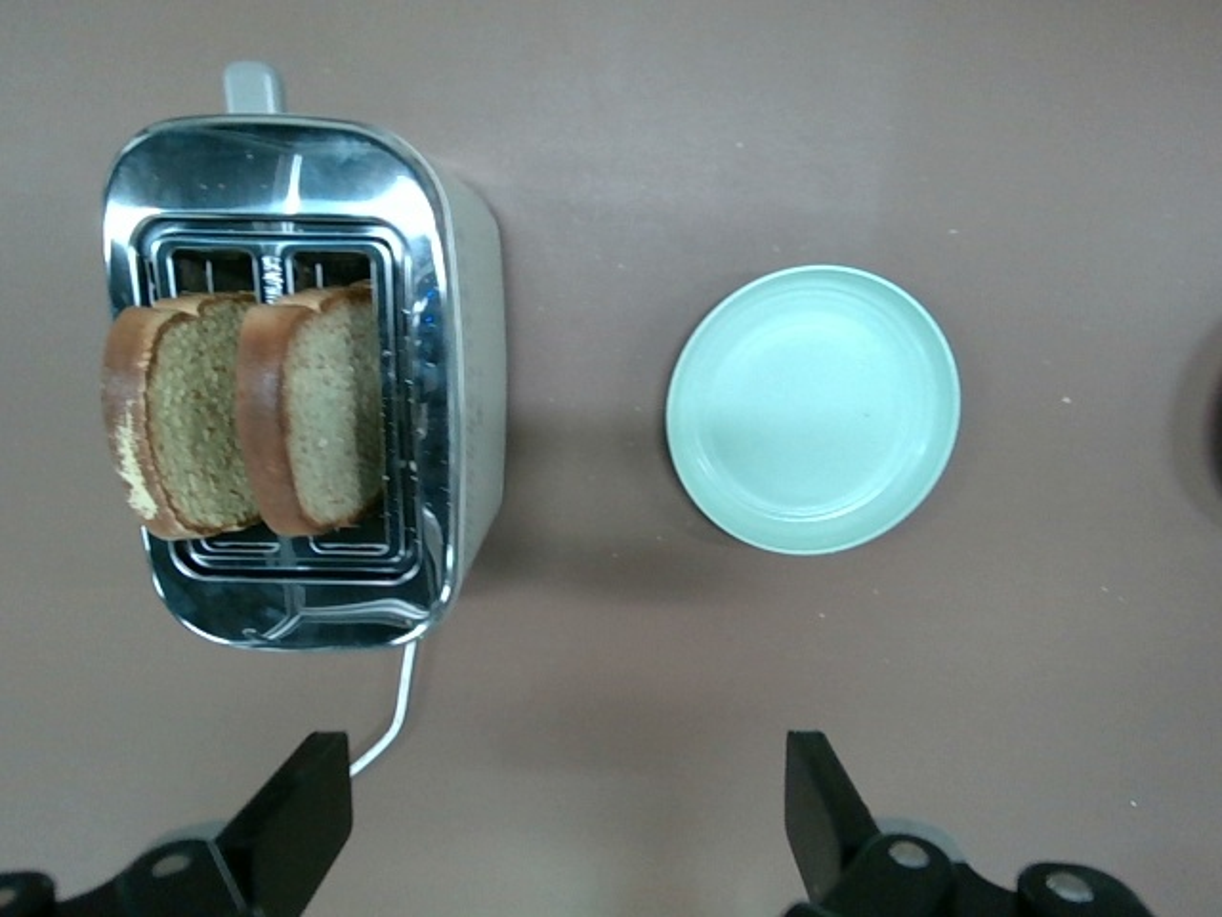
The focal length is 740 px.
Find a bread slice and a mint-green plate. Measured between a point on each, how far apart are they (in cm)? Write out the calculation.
Bread slice: pixel (172, 352), depth ≈ 29.8 cm
Mint-green plate: pixel (812, 405), depth ≈ 51.8 cm
Gap in the image plane ≈ 31.7 cm
Depth gap = 51.8 − 29.8 = 22.0 cm
Total distance = √(gap in the image plane² + depth gap²) = √(31.7² + 22.0²) = 38.6 cm
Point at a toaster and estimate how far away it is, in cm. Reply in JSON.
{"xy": [264, 201], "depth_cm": 31.1}
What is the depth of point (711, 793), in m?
0.600
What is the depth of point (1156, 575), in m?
0.561
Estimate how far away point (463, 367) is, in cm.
34.5
